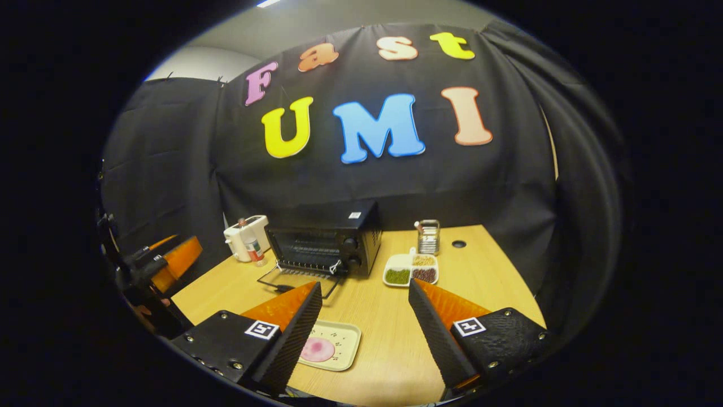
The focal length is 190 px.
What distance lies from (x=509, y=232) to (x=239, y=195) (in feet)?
4.778

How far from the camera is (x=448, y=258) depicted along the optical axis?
51.5 cm

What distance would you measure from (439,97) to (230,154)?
1177mm

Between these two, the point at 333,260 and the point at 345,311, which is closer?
the point at 345,311

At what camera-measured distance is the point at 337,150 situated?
2.417ft

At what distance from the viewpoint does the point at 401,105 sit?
2.002ft

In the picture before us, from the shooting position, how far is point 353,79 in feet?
2.026

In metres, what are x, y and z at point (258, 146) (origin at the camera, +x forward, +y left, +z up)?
(0.812, 0.569, 0.377)

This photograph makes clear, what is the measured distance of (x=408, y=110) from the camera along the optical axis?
2.004ft

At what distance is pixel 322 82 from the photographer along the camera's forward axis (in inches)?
25.74

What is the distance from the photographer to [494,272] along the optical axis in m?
0.385

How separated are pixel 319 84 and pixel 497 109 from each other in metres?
0.824

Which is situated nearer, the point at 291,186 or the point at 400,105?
the point at 400,105

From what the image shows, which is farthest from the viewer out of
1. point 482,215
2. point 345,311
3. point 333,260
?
point 482,215

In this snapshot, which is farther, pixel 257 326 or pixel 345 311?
pixel 345 311

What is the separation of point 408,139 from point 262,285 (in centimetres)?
80.3

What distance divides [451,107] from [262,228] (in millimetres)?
1017

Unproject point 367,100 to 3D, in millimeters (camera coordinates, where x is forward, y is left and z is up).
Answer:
(638, -18, 506)

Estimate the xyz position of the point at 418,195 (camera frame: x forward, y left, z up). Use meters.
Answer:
(0.709, -0.223, 0.053)

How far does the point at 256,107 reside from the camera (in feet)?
2.453

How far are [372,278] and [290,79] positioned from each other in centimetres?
111.7

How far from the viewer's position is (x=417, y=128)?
626mm

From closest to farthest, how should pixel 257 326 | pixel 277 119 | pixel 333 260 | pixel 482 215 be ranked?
pixel 257 326 < pixel 333 260 < pixel 482 215 < pixel 277 119
